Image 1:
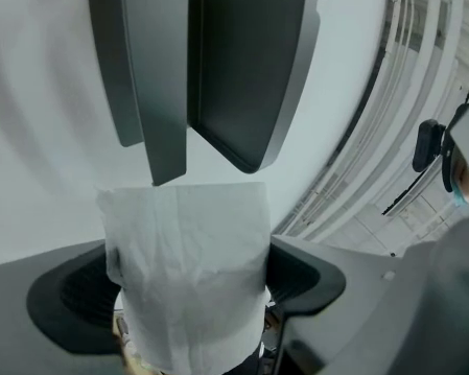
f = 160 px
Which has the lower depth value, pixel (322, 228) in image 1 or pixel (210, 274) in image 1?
pixel (210, 274) in image 1
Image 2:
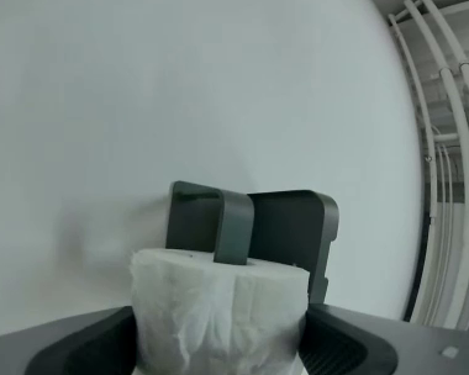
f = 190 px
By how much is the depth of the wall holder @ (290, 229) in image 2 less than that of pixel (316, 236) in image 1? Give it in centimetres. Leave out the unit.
186.0
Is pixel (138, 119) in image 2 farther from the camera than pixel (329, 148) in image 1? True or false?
false
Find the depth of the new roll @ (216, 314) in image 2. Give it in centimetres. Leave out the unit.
5.4
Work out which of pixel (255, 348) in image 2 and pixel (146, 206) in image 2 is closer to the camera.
pixel (255, 348) in image 2
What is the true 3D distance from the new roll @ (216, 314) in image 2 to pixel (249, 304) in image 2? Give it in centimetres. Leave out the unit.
1.2
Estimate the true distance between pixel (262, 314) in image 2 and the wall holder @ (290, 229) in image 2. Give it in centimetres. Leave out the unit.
8.1
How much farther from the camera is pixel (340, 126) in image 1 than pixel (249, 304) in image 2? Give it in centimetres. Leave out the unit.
89.0
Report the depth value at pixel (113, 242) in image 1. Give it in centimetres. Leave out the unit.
6.9
